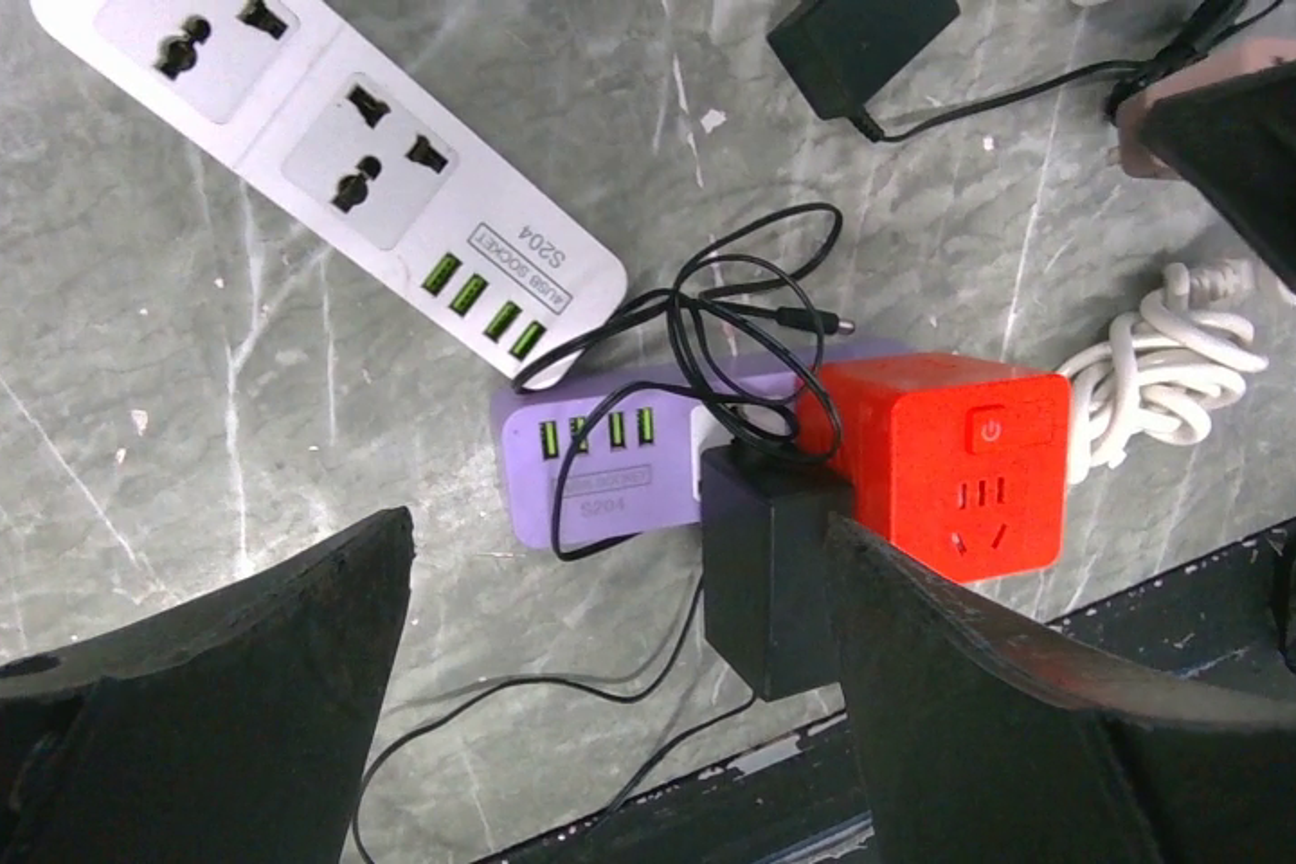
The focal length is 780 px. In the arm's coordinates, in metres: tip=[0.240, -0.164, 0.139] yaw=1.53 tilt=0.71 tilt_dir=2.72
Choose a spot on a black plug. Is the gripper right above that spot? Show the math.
Black plug: pixel (848, 40)
Going straight down, the gripper lands at: (531, 421)
Error right in the image ~ 0.100 m
Error up in the image ~ 0.117 m
Image right, in the arm's axes = (cos(yaw), sin(yaw)) = (cos(1.53), sin(1.53)) = (0.041, 0.999)
Image up, in the arm's axes = (-sin(yaw), cos(yaw)) = (-0.999, 0.041)
Move = error right * image right + error up * image up = 0.100 * (0.041, 0.999) + 0.117 * (-0.999, 0.041) = (-0.113, 0.105) m
Target = tip + move = (0.240, -0.164) + (-0.113, 0.105) = (0.127, -0.059) m
Length of the move = sqrt((-0.113)**2 + 0.105**2) = 0.154 m
Lined up (within 0.02 m)? 0.154 >= 0.02, so no
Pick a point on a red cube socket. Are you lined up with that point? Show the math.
Red cube socket: pixel (954, 422)
Going straight down, the gripper lands at: (531, 421)
Error right in the image ~ 0.106 m
Error up in the image ~ 0.007 m
Image right, in the arm's axes = (cos(yaw), sin(yaw)) = (cos(1.53), sin(1.53)) = (0.041, 0.999)
Image up, in the arm's axes = (-sin(yaw), cos(yaw)) = (-0.999, 0.041)
Move = error right * image right + error up * image up = 0.106 * (0.041, 0.999) + 0.007 * (-0.999, 0.041) = (-0.003, 0.106) m
Target = tip + move = (0.240, -0.164) + (-0.003, 0.106) = (0.237, -0.058) m
Length of the move = sqrt((-0.003)**2 + 0.106**2) = 0.106 m
Lined up (within 0.02 m)? 0.106 >= 0.02, so no
